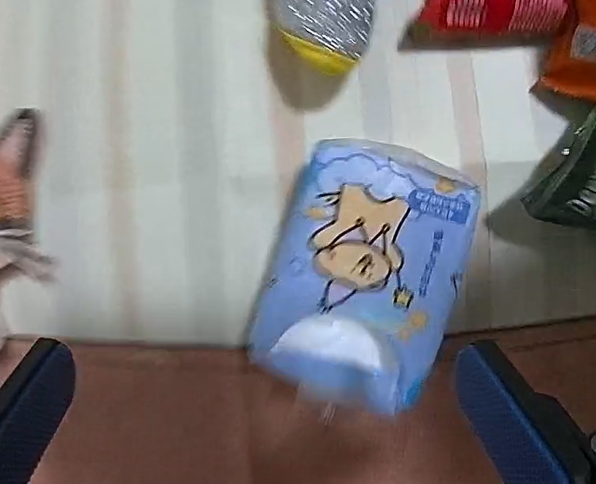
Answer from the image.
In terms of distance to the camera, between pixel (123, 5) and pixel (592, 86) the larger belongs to pixel (123, 5).
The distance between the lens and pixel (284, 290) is 18.1 centimeters.
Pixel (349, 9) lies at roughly 17.0 centimeters from the camera.
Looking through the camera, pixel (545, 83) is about 17.9 centimeters away.
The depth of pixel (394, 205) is 17.5 centimeters.
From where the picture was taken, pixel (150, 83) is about 19.5 centimeters away.
